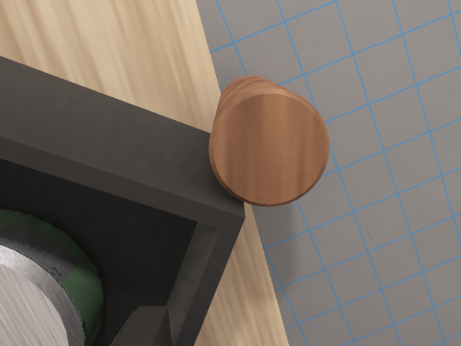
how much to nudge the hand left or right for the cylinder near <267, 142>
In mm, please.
The lateral move that lines the hand up with the cylinder near <267, 142> is 14 mm to the left.

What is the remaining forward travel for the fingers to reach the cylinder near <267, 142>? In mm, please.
Along the tool axis, the cylinder near <267, 142> sits beyond the tool tip by 11 mm.

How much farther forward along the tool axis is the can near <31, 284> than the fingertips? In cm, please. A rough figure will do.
Only counting the approach direction, the can near <31, 284> is forward of the fingertip plane by 4 cm.

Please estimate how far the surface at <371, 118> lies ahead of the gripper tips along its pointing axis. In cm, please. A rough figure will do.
The gripper's remaining advance to be level with the surface at <371, 118> is 10 cm.

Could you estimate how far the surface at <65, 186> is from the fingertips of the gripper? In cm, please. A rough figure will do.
The gap between the jaw tips and the surface at <65, 186> is about 13 cm.

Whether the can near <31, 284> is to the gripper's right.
Nope

